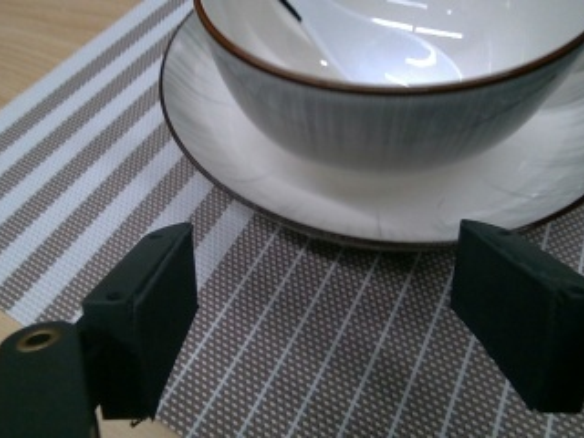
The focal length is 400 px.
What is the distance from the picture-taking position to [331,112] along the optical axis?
102mm

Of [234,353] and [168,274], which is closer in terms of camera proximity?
[168,274]

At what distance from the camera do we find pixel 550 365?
6.6cm

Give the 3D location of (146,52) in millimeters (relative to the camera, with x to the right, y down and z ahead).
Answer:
(-82, -94, 222)

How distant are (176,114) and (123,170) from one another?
0.044 metres

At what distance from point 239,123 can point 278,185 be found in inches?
1.57

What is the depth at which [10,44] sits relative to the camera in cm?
23.5

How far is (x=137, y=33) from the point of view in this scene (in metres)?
0.232

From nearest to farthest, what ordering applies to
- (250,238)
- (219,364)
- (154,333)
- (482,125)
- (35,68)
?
(154,333) → (482,125) → (219,364) → (250,238) → (35,68)

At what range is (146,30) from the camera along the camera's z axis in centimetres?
23.4

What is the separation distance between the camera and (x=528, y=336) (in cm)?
7.0

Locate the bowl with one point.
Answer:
[404, 83]

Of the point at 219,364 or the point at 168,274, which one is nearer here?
the point at 168,274

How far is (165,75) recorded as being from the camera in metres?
0.158

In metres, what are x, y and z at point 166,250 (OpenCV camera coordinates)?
(-0.025, 0.007, 0.081)

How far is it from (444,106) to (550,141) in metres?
0.087

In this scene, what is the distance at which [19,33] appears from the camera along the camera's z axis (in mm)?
241

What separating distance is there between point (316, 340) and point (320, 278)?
22 millimetres
